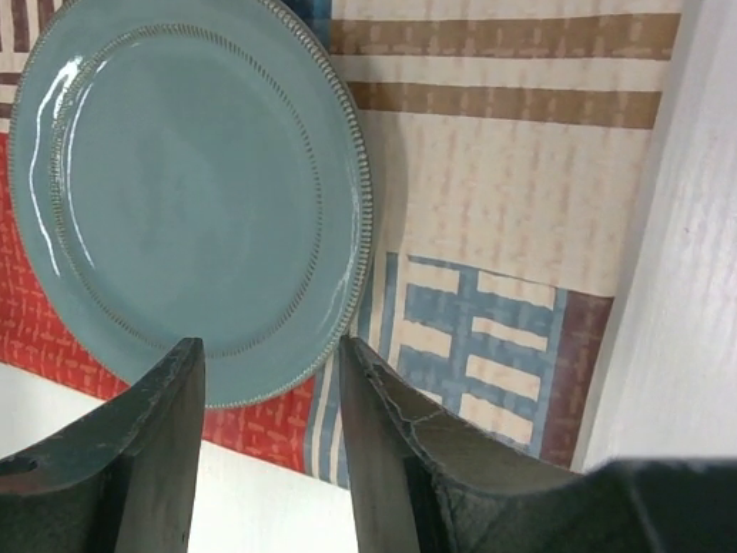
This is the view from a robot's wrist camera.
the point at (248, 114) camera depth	278 mm
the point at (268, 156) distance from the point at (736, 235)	184 mm
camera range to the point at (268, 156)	280 mm
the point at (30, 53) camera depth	300 mm
